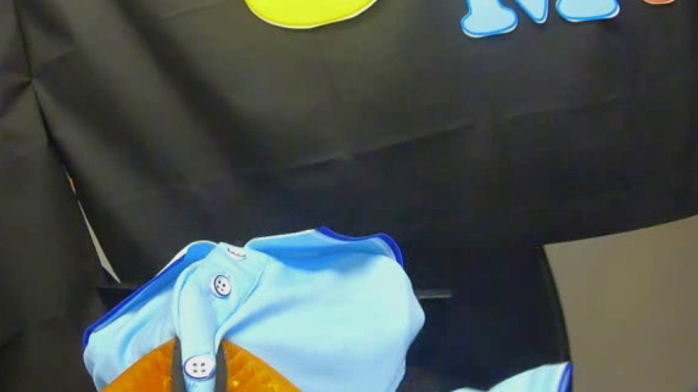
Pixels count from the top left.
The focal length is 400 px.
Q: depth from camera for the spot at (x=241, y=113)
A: Approximately 74.6 centimeters.
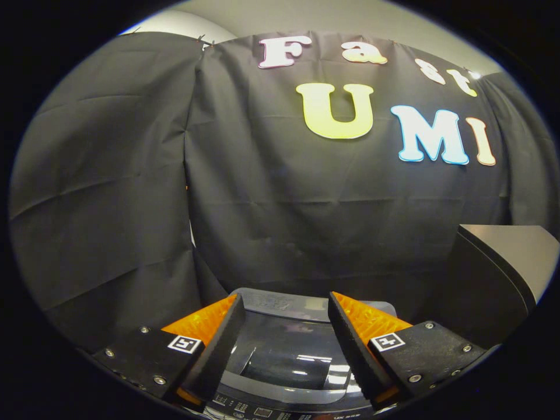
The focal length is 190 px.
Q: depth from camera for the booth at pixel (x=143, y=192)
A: Approximately 52.6 centimeters.
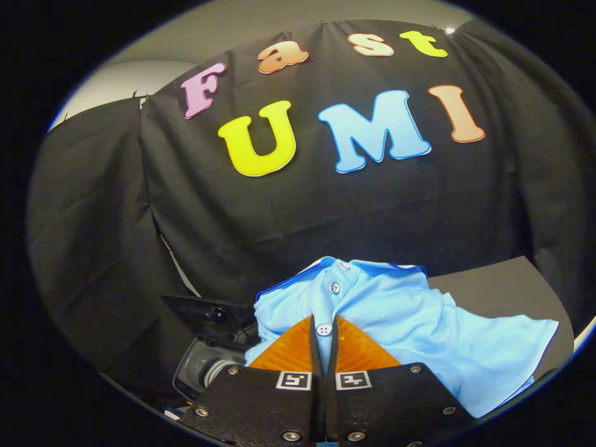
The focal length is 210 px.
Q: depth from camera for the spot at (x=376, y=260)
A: Approximately 79.0 centimeters.
